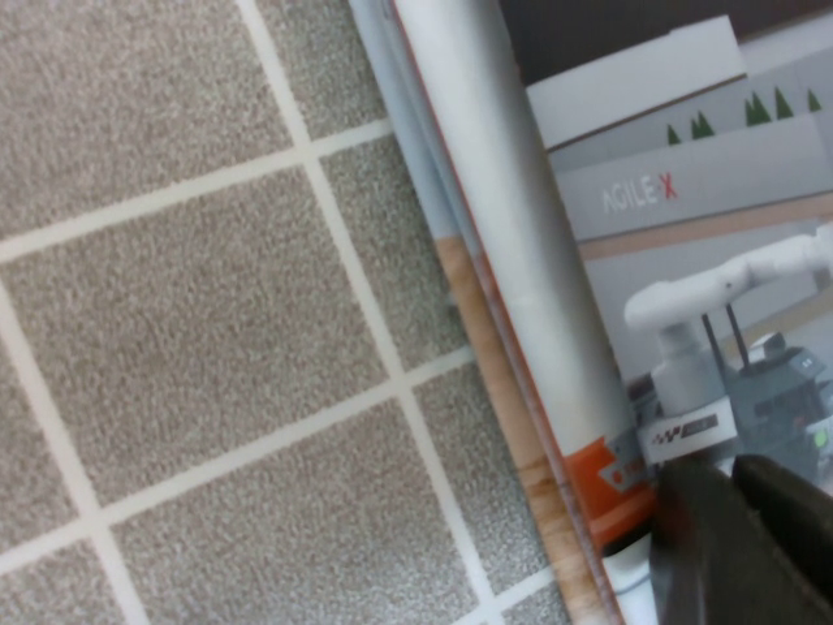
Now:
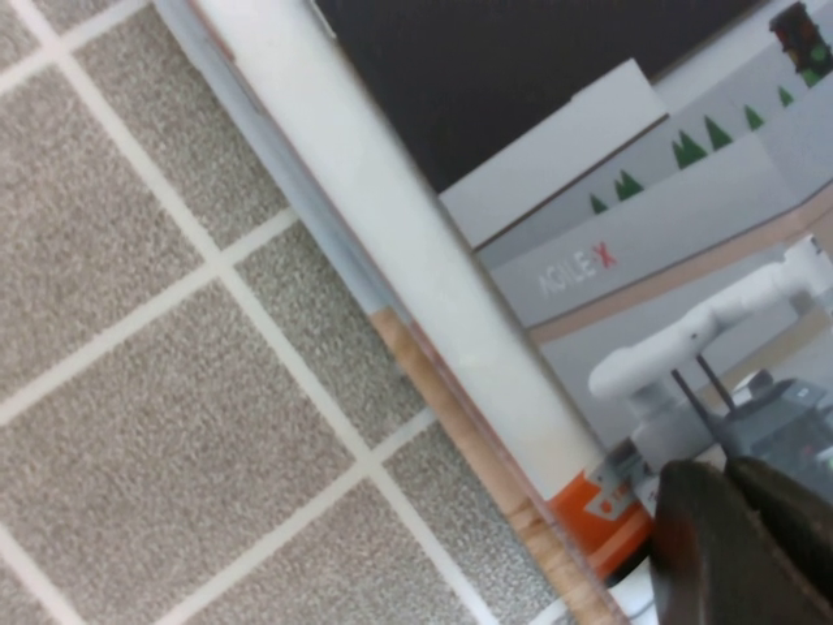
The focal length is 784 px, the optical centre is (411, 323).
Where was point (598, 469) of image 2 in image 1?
[617, 439]
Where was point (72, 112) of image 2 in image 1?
out of view
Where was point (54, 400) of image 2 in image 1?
[115, 233]
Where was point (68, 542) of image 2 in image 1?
[89, 379]
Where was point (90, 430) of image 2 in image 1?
[143, 273]
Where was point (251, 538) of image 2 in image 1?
[272, 424]
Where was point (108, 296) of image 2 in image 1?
[195, 149]
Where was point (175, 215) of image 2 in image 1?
[277, 93]
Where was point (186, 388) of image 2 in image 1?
[247, 260]
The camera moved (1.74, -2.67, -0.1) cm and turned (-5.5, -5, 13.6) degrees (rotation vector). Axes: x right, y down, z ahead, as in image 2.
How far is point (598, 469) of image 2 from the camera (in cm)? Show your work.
Match in image 1: (617, 439)
Lens distortion: small
Without the rotation = (617, 439) rotated by (5.5, 5, -13.6) degrees = (703, 305)
Shift in y = 305 - 469 = -164 px
Pixels from centre = 305 - 323 = -18 px
Depth = (focal length * move down - pixels from centre * move ahead) / shift = (784 * (-2.67) - (-18) * (-0.1)) / (-164) = (-2093.28 - 1.8) / (-164) = -2095.08 / (-164) = 12.8 cm
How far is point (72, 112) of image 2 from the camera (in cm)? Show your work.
Match in image 1: out of view, so can't triangulate
Depth by eye: about 12.2 cm
